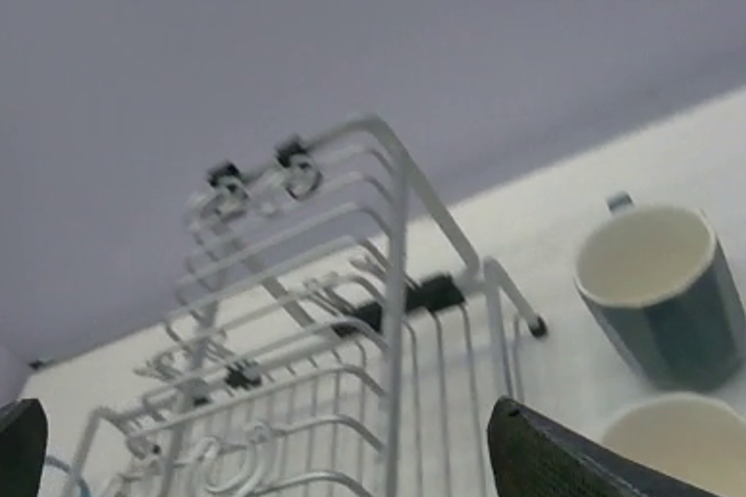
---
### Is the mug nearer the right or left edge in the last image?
right

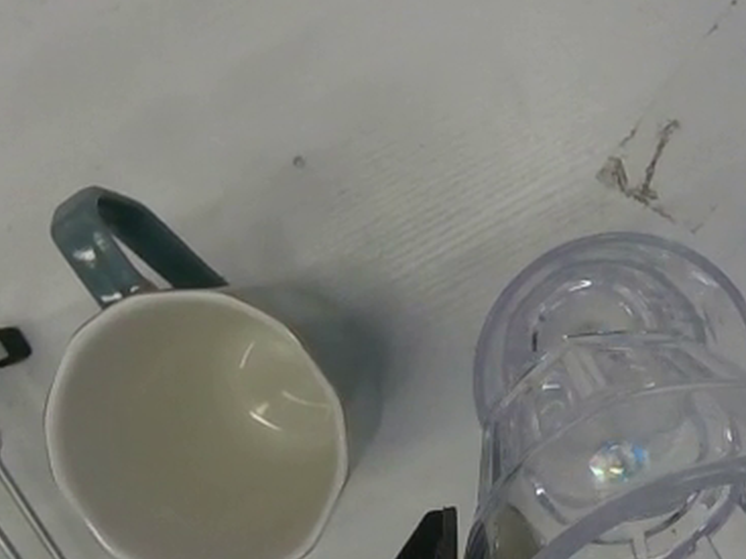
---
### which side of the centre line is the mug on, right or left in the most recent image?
left

